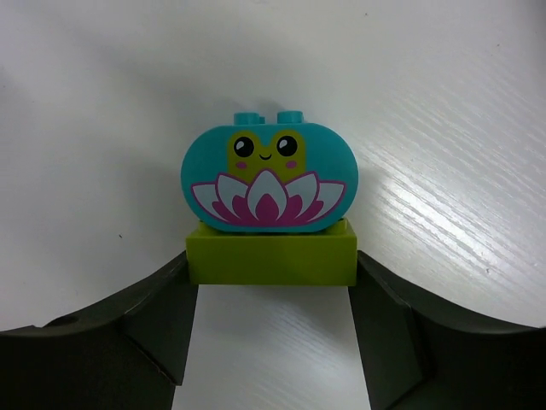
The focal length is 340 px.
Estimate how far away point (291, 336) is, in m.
0.16
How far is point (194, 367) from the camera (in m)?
0.17
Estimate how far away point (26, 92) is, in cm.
15.4
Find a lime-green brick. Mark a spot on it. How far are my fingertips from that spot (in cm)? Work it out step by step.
Where the fingertips would meet: at (272, 258), depth ~ 14.9 cm
Lime-green brick: at (223, 258), depth ~ 12.3 cm
Ahead = object depth - fingertip depth = 12.3 - 14.9 = -2.6 cm
Right of the fingertips ~ -1.8 cm
Down from the fingertips ~ -0.4 cm
Distance = sqrt(ahead**2 + right**2 + down**2) = sqrt((-2.6)**2 + (-1.8)**2 + (-0.4)**2) = 3.2 cm
